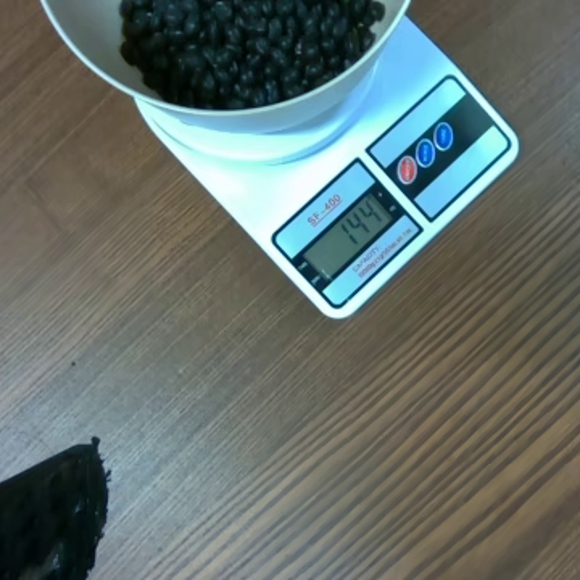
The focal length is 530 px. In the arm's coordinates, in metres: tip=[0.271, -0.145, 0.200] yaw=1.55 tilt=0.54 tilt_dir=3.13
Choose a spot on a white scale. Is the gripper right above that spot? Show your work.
White scale: at (343, 190)
Where the gripper would land: (362, 380)
Gap right in the image ≈ -0.011 m
Gap up in the image ≈ 0.106 m
Image right, in the arm's axes = (cos(yaw), sin(yaw)) = (cos(1.55), sin(1.55)) = (0.021, 1.000)
Image up, in the arm's axes = (-sin(yaw), cos(yaw)) = (-1.000, 0.021)
Move = gap right × image right + gap up × image up = -0.011 × (0.021, 1.000) + 0.106 × (-1.000, 0.021) = (-0.106, -0.009) m
Target = tip + move = (0.271, -0.145) + (-0.106, -0.009) = (0.165, -0.154) m
Length of the move = √((-0.106)² + (-0.009)²) = 0.106 m
Lined up (within 0.02 m)? 0.106 ≥ 0.02, so no
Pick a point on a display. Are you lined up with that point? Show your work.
Display: at (364, 223)
Where the gripper would land: (362, 380)
Gap right in the image ≈ 0.001 m
Gap up in the image ≈ 0.089 m
Image right, in the arm's axes = (cos(yaw), sin(yaw)) = (cos(1.55), sin(1.55)) = (0.021, 1.000)
Image up, in the arm's axes = (-sin(yaw), cos(yaw)) = (-1.000, 0.021)
Move = gap right × image right + gap up × image up = 0.001 × (0.021, 1.000) + 0.089 × (-1.000, 0.021) = (-0.089, 0.003) m
Target = tip + move = (0.271, -0.145) + (-0.089, 0.003) = (0.182, -0.142) m
Length of the move = √((-0.089)² + 0.003²) = 0.089 m
Lined up (within 0.02 m)? 0.089 ≥ 0.02, so no
